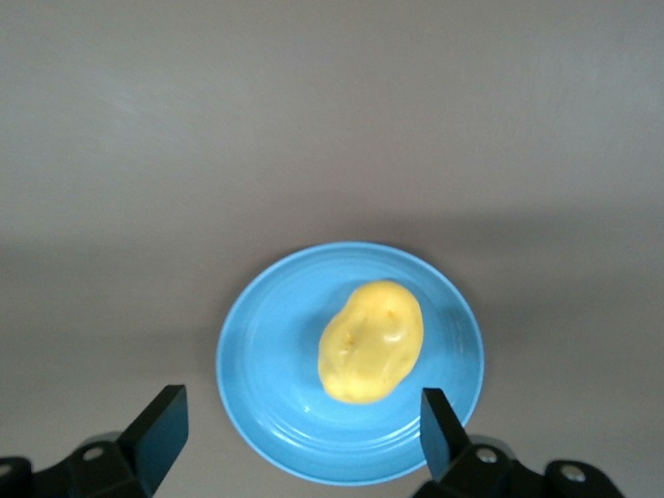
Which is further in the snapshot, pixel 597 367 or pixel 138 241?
pixel 597 367

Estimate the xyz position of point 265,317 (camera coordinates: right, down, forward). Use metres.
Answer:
(-0.053, 0.051, 0.304)

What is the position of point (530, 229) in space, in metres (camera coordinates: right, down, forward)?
(0.148, -0.016, 0.302)

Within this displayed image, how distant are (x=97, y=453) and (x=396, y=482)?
310mm

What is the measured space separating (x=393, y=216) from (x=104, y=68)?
0.228 meters

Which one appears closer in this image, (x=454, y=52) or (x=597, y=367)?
(x=454, y=52)

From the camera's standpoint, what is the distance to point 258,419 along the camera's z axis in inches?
12.57

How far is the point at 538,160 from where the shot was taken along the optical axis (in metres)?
0.291

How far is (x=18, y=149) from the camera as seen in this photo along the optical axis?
0.286 m

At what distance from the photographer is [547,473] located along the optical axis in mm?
98

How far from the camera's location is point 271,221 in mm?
299

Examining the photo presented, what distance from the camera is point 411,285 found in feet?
0.983

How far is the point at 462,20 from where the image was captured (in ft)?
0.887

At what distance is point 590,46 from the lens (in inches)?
10.81

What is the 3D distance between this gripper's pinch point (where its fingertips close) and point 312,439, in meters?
0.191

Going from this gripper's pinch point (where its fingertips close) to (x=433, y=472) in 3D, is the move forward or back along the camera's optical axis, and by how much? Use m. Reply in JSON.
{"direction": "back", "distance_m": 0.032}

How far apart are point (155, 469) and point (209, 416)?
22.9 centimetres

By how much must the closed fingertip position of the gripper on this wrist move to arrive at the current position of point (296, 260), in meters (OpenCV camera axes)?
(-0.017, -0.052, 0.127)

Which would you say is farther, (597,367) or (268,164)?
(597,367)

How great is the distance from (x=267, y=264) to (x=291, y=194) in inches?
2.20

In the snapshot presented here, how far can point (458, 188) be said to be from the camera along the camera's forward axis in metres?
0.295

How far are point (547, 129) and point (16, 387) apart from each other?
18.18 inches

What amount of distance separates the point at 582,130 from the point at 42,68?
38.3cm

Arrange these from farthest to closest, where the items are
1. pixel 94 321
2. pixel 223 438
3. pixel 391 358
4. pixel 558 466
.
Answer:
pixel 223 438 > pixel 94 321 > pixel 391 358 > pixel 558 466

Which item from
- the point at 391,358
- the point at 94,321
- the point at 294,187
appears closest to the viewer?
the point at 391,358

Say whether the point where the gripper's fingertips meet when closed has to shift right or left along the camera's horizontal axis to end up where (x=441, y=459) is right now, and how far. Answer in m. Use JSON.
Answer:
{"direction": "right", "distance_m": 0.043}

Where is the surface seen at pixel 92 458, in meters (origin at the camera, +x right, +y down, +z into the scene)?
(-0.063, 0.054, 0.103)
